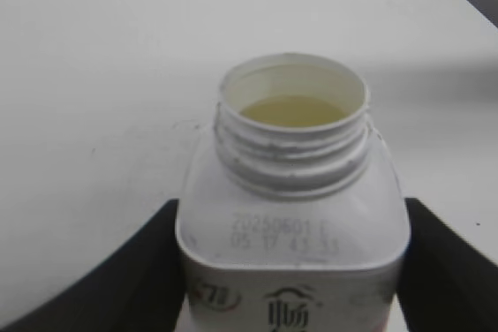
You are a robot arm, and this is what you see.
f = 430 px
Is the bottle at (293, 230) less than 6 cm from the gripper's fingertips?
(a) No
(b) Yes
(b) Yes
